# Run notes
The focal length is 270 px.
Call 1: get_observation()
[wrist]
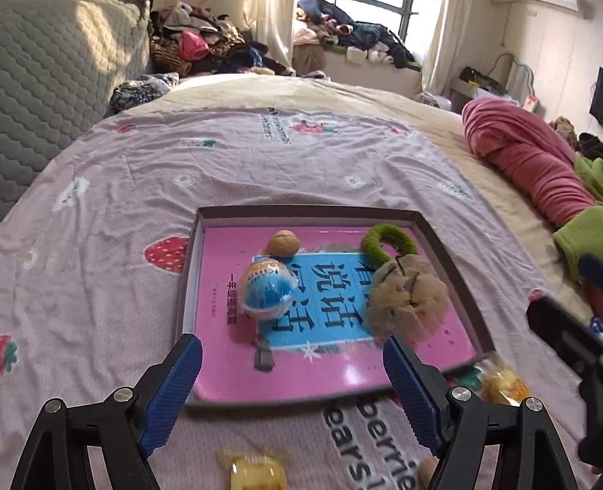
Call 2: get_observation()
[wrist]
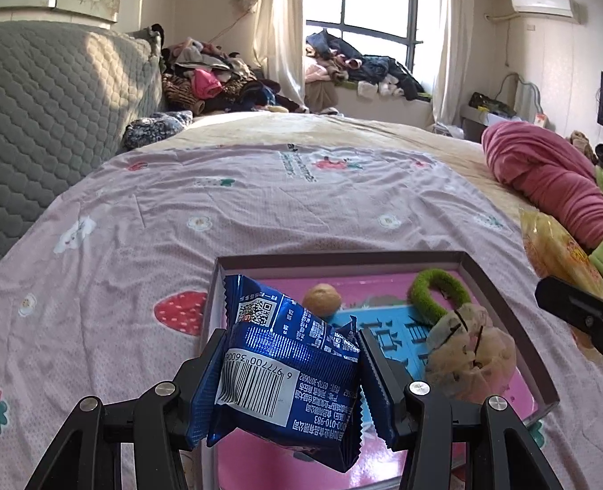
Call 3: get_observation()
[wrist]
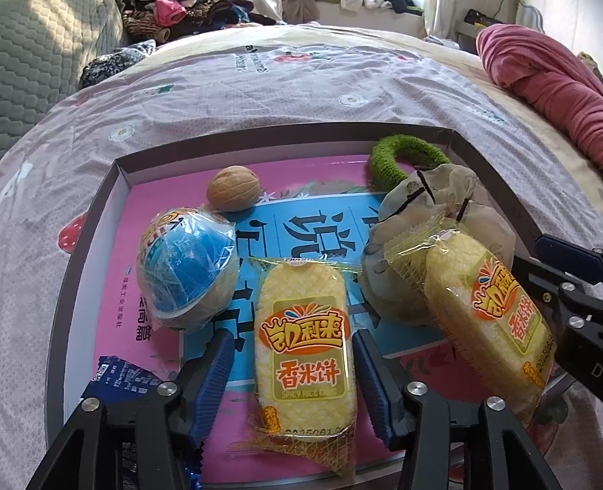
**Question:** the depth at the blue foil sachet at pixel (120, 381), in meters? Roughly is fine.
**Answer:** 0.09

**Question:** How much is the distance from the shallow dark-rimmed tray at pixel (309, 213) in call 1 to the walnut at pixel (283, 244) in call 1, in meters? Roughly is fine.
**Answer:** 0.07

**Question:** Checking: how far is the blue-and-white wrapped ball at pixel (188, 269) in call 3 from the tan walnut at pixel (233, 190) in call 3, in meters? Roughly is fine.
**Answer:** 0.08

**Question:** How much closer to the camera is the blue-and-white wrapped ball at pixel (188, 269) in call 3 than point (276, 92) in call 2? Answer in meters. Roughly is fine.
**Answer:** 1.73

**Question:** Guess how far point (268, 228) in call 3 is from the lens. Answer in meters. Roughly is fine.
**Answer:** 0.17

